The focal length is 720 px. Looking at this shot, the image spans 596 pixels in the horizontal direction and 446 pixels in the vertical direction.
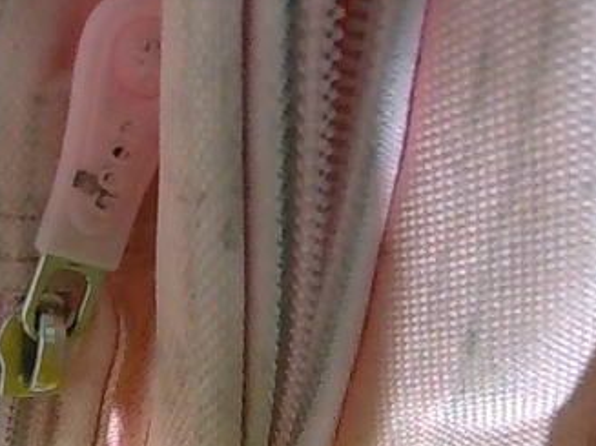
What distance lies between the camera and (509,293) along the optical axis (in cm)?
9.6

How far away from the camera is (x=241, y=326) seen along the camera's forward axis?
0.080 m

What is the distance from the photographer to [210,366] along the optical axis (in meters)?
0.080

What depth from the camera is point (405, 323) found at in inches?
3.87

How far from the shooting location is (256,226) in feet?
0.260

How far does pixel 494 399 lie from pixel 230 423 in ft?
0.129

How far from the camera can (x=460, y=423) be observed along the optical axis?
0.101 meters

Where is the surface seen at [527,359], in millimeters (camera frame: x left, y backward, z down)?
(-30, -98, 18)

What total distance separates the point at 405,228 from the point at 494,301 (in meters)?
0.015

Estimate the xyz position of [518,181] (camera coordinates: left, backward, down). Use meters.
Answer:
(-0.027, -0.093, -0.005)

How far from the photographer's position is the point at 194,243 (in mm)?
79

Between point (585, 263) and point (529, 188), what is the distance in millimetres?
12

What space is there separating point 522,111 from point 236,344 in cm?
4.5

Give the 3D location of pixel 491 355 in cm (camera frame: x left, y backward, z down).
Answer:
(-2.5, -9.8, 1.8)

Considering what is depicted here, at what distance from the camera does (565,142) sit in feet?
0.299

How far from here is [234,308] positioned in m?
0.079
